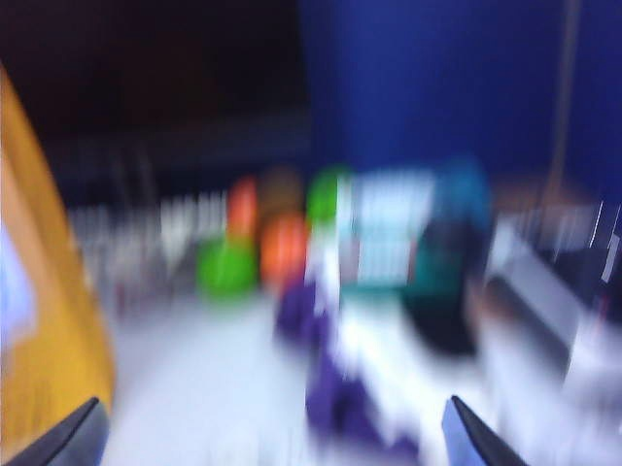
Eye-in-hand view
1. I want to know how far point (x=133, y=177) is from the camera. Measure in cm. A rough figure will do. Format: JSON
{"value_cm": 72}
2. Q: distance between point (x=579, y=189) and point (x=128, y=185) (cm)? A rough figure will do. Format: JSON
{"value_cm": 71}
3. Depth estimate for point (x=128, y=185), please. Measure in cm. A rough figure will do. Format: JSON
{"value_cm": 73}
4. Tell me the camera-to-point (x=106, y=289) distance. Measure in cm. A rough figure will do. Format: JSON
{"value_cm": 63}
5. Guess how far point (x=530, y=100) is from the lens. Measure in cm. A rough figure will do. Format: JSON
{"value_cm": 68}
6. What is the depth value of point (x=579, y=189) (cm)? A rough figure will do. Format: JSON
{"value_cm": 68}
